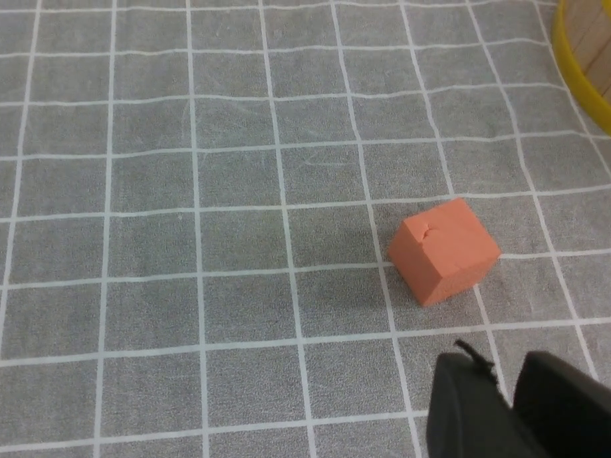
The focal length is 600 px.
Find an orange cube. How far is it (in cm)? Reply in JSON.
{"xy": [443, 248], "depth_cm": 28.6}
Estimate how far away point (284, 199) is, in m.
0.337
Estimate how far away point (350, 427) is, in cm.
27.8
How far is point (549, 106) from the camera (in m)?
0.384
